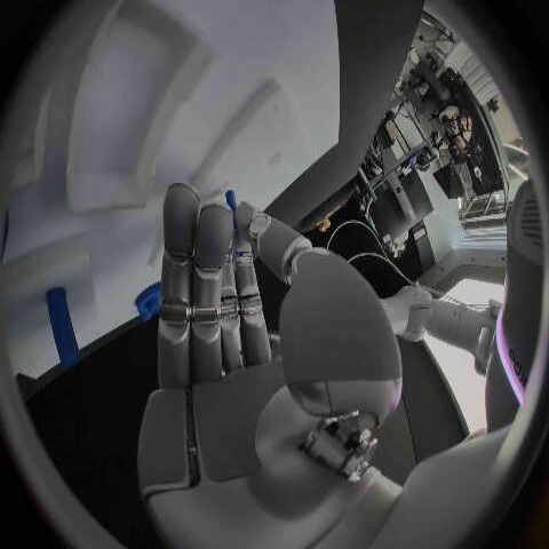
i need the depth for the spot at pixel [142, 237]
99 mm

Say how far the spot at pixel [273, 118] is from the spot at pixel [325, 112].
64 mm

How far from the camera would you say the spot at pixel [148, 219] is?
90 mm

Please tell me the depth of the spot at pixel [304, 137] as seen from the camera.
130 mm

